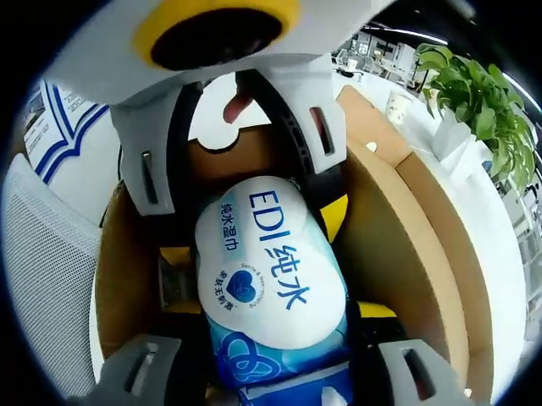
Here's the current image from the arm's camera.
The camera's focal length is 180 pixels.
Input: Between the spot at pixel 230,139 and the spot at pixel 301,154, what's closest to the camera?
Output: the spot at pixel 301,154
Input: How far away from the viewer does the spot at pixel 282,97 sit?
Output: roughly 6.1 cm
Input: I need the actual distance from the spot at pixel 282,97 to the spot at pixel 173,210, not the on-screen one.
Output: roughly 7.1 cm
Input: Camera distance of the spot at pixel 158,205?
Output: roughly 7.2 cm
